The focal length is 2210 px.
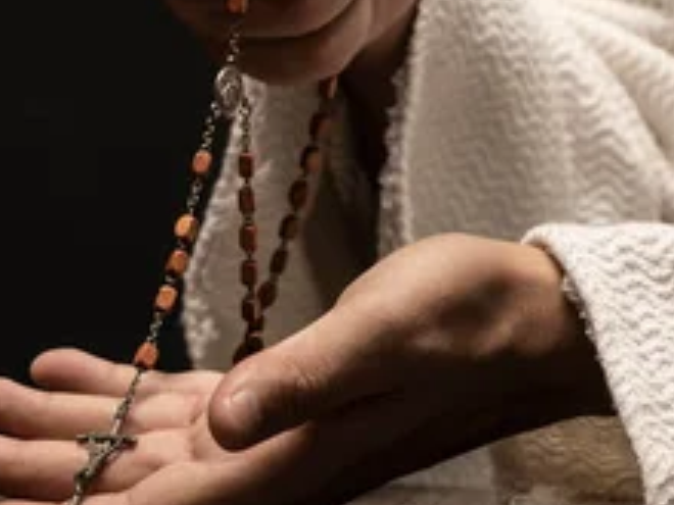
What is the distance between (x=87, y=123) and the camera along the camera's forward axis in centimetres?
185

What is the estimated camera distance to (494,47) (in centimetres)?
106

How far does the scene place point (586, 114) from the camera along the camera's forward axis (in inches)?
44.1

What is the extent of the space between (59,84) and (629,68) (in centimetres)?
78

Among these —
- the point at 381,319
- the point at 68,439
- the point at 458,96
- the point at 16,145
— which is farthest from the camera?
the point at 16,145

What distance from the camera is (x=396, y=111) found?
3.38 ft

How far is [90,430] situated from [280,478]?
128 mm

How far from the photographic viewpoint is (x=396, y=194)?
1.02m

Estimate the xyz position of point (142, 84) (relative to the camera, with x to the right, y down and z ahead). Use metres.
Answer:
(-0.16, -0.14, 1.85)

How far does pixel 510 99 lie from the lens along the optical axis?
3.53ft

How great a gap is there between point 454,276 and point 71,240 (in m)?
1.16

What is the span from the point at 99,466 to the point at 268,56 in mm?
204

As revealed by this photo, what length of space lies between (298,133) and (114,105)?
0.82 metres

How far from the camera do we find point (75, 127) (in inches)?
72.9

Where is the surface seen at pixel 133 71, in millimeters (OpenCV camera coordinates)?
(-169, -150, 1851)

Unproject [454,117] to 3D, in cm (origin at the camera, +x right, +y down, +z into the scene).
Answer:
(6, -7, 107)

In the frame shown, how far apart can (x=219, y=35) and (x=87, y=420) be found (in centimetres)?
17

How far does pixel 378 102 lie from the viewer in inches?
42.0

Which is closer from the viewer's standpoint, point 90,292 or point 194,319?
point 194,319

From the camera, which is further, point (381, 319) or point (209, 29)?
point (209, 29)

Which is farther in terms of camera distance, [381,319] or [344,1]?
[344,1]

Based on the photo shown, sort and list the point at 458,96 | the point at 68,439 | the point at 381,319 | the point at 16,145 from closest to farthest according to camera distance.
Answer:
the point at 381,319
the point at 68,439
the point at 458,96
the point at 16,145

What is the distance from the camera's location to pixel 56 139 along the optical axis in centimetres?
185
